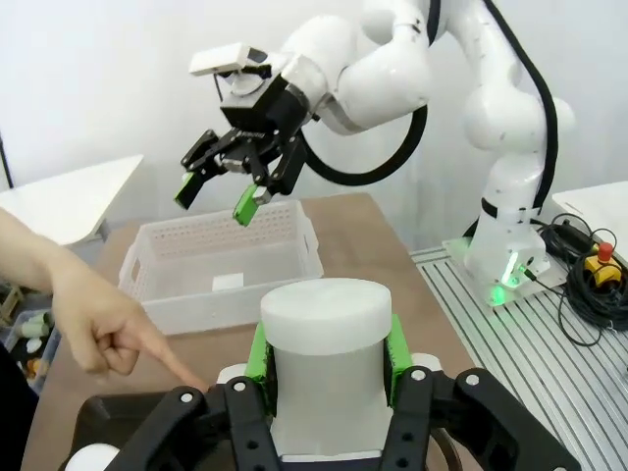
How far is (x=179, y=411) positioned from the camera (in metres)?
0.090

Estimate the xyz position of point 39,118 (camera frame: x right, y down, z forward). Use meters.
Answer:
(-1.094, -0.486, 1.059)

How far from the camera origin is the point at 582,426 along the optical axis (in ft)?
1.328

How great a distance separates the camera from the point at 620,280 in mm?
603

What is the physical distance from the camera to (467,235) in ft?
2.830

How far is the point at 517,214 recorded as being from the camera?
628 millimetres

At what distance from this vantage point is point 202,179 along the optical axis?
39.8 centimetres

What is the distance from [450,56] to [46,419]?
5.394 feet

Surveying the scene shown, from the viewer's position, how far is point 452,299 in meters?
0.694

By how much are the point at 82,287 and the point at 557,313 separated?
824 millimetres

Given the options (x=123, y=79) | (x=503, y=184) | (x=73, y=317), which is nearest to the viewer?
(x=73, y=317)

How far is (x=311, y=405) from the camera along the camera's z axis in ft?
0.401

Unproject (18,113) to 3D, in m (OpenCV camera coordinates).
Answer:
(-1.203, -0.515, 1.016)

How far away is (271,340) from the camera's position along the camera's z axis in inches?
4.86

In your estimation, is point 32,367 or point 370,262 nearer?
point 370,262

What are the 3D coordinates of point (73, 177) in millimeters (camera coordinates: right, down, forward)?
(-887, -231, 1089)

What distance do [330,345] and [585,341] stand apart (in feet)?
2.363

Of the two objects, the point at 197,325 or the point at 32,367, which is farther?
the point at 32,367

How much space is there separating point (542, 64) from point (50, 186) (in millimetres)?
2163

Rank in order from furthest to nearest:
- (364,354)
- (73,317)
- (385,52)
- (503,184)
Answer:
(503,184), (385,52), (73,317), (364,354)

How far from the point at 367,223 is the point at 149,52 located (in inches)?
39.43

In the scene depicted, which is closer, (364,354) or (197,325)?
(364,354)

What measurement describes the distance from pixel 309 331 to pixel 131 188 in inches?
55.04
